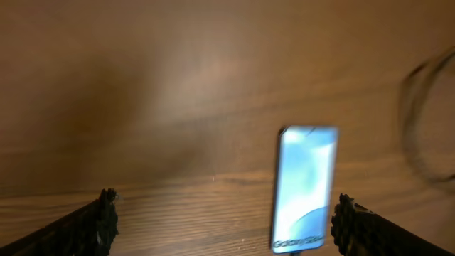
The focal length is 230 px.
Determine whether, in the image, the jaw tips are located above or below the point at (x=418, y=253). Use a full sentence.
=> In the image, the jaw tips are above the point at (x=418, y=253).
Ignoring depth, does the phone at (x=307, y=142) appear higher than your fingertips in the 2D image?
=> Yes.
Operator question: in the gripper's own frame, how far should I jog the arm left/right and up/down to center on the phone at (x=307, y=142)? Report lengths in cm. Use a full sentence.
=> The in-plane displacement from the gripper axis to the phone at (x=307, y=142) amounts to 9.6 centimetres right and 6.6 centimetres down.
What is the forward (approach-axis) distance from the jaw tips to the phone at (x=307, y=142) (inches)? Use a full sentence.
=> The along-axis distance from the fingertips to the phone at (x=307, y=142) works out to 6.8 inches.
